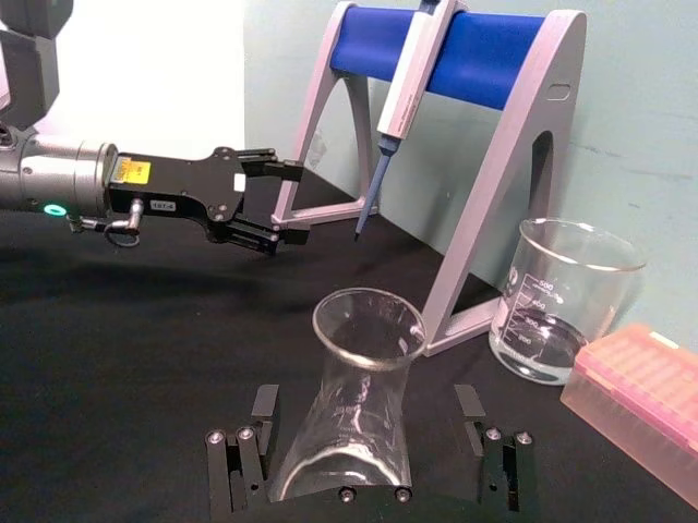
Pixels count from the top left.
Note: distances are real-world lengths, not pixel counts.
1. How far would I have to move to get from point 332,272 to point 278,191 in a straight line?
10.3 inches
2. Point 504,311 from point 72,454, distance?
12.9 inches
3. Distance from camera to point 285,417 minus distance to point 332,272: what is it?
-7.3 inches
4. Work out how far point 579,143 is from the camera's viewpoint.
15.3 inches
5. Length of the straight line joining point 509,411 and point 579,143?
9.7 inches
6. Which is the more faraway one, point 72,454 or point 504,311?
Point 504,311
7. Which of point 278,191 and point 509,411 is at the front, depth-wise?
Point 509,411
